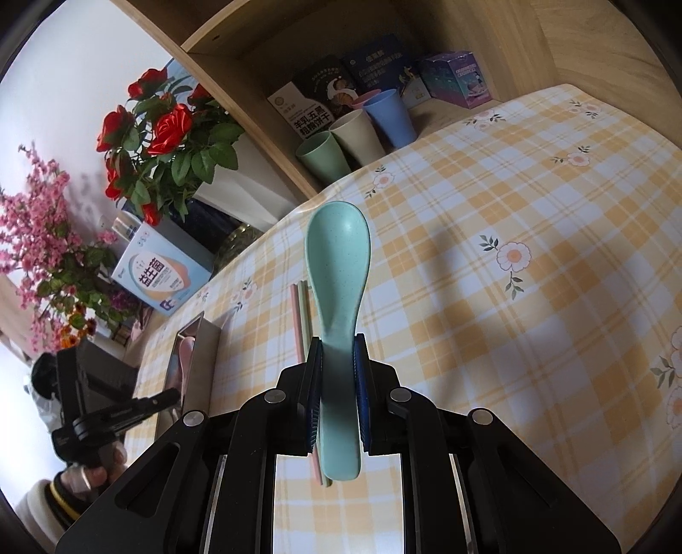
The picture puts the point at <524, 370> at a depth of 13cm.
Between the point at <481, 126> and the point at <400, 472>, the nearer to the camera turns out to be the point at <400, 472>.
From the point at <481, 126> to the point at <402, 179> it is 16cm.
